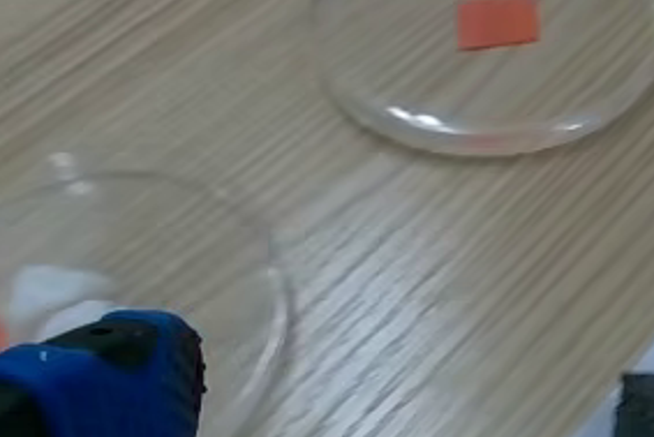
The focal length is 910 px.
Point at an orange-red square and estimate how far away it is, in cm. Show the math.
Position in the image: (502, 19)
Opposite edges: (458, 25), (537, 17)
Span in pixels = √((537 − 458)² + (25 − 17)²) = 79 px
Actual span ≈ 2.0 cm
Distance from the camera = focal length × actual span ÷ span in pixels = 910 × 2.0 ÷ 79 = 23.0 cm
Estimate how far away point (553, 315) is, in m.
0.187
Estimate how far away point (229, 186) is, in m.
0.211
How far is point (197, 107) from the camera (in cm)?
22.6
